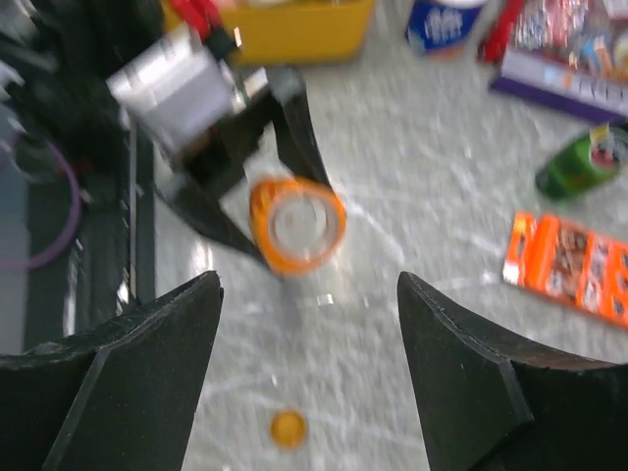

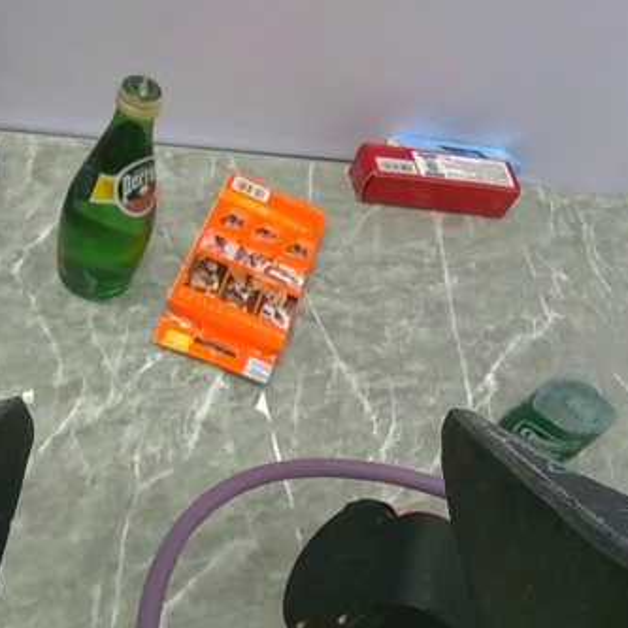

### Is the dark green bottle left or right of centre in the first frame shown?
right

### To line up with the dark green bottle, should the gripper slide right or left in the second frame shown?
left

